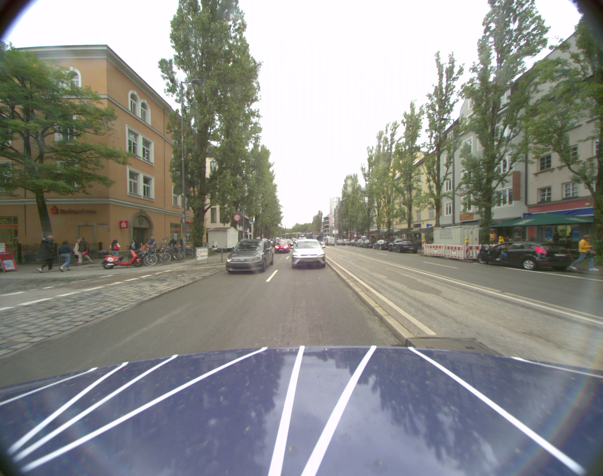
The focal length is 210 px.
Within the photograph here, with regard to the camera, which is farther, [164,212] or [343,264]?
[164,212]

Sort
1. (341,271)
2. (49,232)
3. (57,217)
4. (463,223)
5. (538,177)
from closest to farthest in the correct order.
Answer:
1. (341,271)
2. (49,232)
3. (57,217)
4. (538,177)
5. (463,223)

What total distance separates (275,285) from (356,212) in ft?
195

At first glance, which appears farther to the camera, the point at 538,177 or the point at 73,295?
the point at 538,177

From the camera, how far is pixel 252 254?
10.0 m

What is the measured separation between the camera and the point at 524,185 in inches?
846

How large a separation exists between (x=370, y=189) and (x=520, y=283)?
42.1 metres

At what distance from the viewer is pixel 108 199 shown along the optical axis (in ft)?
55.7

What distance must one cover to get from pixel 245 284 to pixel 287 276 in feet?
7.19

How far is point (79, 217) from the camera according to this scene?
680 inches

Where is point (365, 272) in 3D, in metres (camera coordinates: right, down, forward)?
(2.76, 1.44, 9.36)

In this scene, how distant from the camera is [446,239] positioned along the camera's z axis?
16902 mm

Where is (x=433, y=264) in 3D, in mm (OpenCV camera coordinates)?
(8543, 1592, 13865)

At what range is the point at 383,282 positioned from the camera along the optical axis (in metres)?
7.31

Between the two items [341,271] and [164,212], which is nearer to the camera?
[341,271]

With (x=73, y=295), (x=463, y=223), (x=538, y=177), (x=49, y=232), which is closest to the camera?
(x=73, y=295)

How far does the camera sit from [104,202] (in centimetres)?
1717

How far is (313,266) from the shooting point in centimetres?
1102

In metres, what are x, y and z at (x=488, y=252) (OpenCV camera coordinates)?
(10.59, 0.71, 12.08)

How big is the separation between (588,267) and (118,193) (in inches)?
1211

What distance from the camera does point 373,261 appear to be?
1397cm

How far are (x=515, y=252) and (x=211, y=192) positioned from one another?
22125 millimetres

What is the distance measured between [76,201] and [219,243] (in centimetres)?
1212
